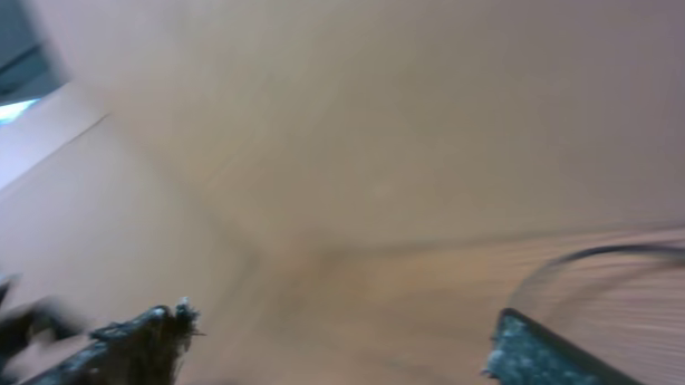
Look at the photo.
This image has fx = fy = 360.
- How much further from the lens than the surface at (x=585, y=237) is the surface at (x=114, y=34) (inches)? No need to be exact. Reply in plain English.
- It's 11 in farther away.
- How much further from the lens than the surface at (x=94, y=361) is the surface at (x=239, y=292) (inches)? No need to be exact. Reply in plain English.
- It's 40 in farther away.
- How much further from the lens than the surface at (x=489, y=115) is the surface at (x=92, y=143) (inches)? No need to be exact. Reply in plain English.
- It's 32 in farther away.
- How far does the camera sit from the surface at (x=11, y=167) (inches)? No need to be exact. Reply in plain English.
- Around 39 in.
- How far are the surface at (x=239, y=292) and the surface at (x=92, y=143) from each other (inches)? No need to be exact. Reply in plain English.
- I get 25 in.
